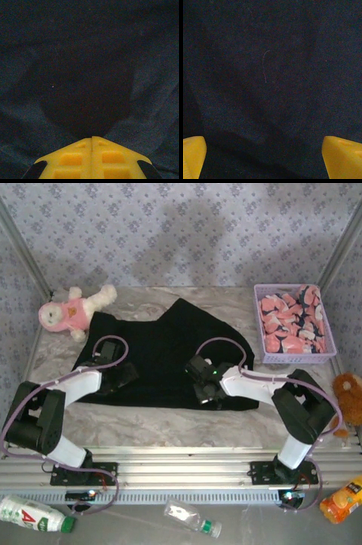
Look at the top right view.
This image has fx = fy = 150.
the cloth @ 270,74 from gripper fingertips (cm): 4.7
